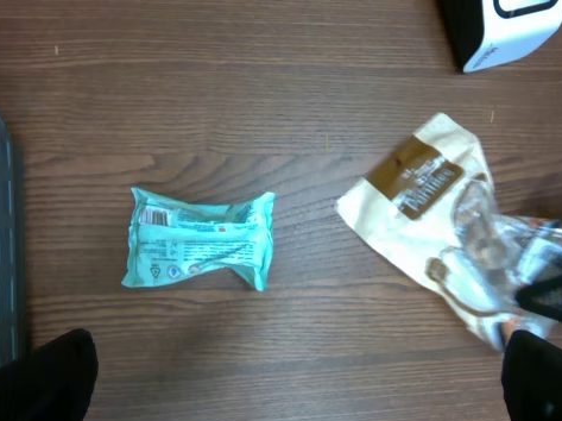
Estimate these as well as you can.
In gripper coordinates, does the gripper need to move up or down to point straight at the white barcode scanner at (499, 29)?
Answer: Up.
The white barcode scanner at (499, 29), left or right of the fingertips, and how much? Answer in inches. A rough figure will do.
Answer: Right by 7 inches.
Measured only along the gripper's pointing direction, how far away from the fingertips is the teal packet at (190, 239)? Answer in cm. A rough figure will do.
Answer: Approx. 21 centimeters.
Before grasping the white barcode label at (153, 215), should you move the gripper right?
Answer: No.
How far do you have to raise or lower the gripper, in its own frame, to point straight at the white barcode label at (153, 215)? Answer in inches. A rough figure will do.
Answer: Down by 3 inches.
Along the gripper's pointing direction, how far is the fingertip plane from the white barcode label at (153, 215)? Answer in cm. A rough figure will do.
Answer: Approx. 22 centimeters.
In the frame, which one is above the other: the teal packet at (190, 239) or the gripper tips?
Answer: The teal packet at (190, 239).
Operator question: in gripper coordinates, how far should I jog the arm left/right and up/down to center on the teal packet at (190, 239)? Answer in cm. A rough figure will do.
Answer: Left by 9 centimeters / down by 9 centimeters.
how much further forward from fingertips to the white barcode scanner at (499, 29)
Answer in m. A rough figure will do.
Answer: Approx. 0.32 meters.
